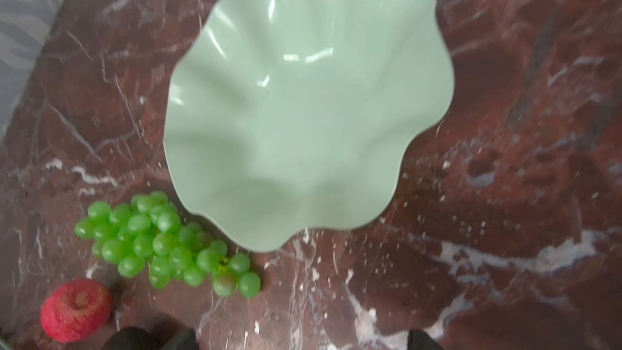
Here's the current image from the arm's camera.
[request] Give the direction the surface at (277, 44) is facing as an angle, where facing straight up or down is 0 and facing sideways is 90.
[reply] 54 deg.
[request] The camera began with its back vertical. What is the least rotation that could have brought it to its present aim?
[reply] 64 deg.
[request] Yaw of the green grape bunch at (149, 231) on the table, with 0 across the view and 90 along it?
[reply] 17 deg.
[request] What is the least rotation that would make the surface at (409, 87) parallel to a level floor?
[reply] 54 deg.
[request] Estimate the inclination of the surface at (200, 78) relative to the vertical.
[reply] 40 deg.
